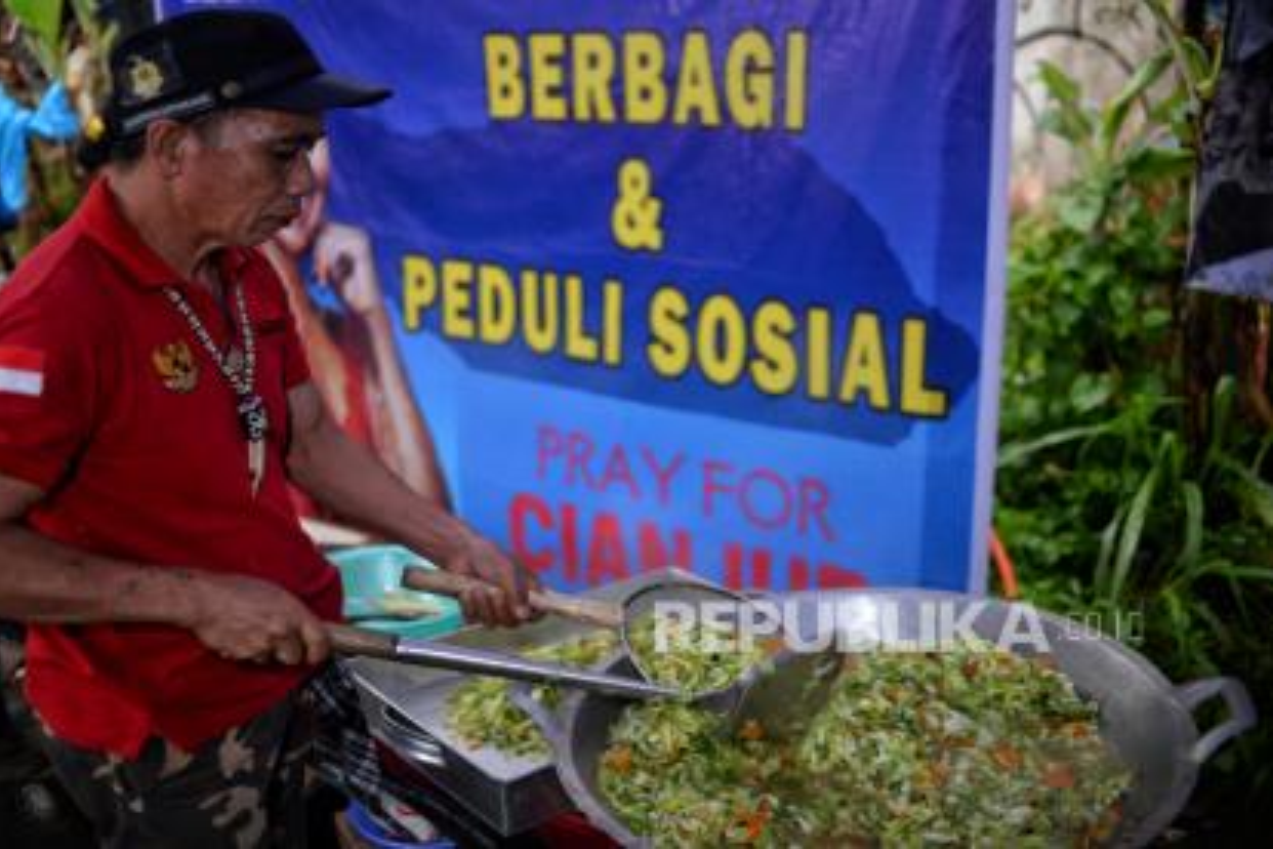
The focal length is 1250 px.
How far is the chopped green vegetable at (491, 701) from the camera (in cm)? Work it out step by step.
Opposite edges: (596, 628), (509, 755)
Physical size ≈ 34.3 cm
Size in pixels = √((596 − 509)² + (755 − 628)²) = 154 px
Distance = focal length × physical size ÷ size in pixels = 1250 × 34.3 ÷ 154 = 278.4 cm
